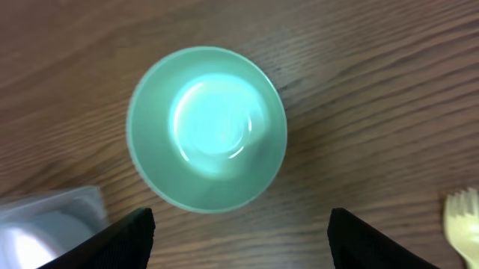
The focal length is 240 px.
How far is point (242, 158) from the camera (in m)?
0.218
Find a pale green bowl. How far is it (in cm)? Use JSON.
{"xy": [206, 130], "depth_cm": 22.2}
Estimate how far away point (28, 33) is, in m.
0.247
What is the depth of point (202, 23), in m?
0.214
